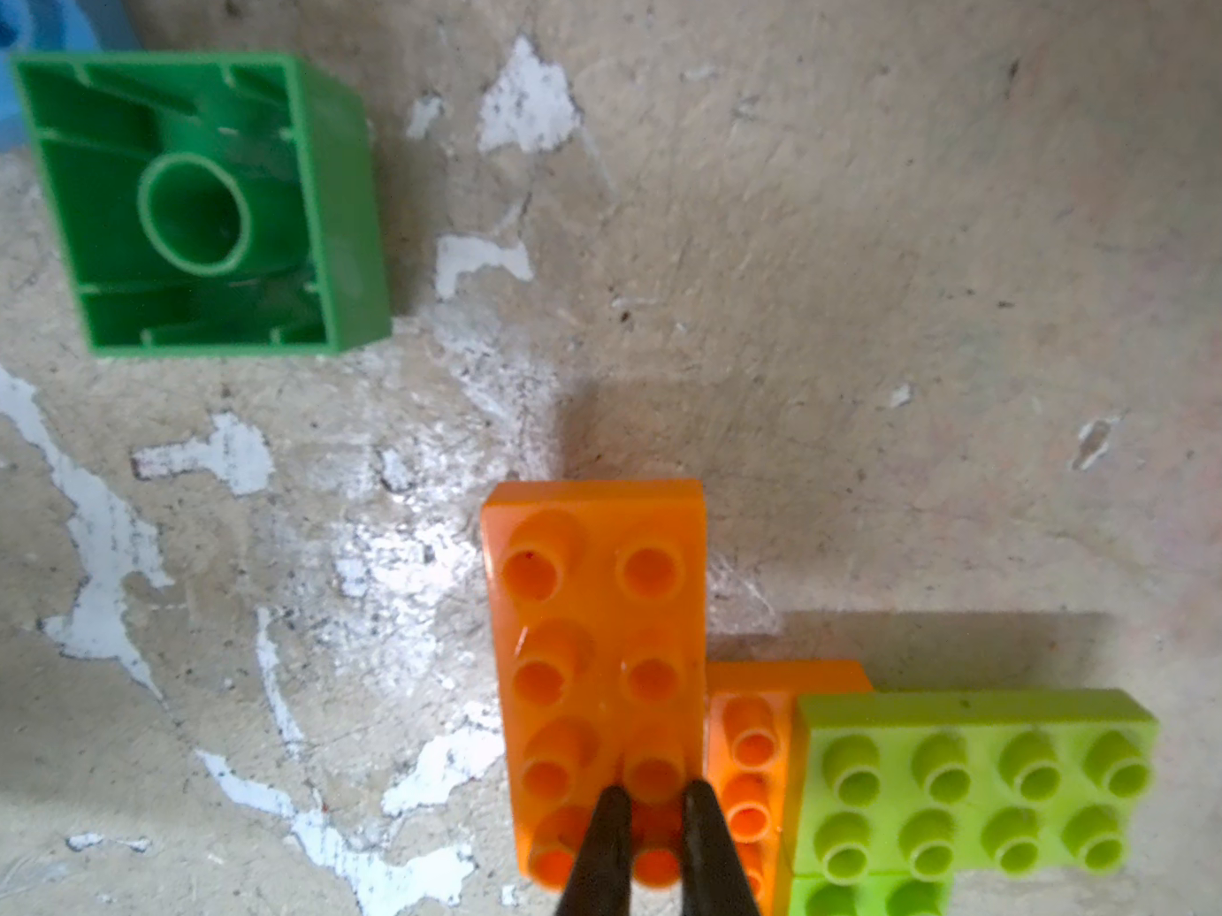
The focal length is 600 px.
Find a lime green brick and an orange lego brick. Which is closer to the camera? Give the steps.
Lime green brick: pixel (981, 780), depth ≈ 10.8 cm
Orange lego brick: pixel (591, 548), depth ≈ 8.5 cm
Compare the depths: 8.5 < 10.8
Closer: orange lego brick
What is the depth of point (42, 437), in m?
0.101
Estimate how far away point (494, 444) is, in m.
0.105
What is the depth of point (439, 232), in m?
0.094
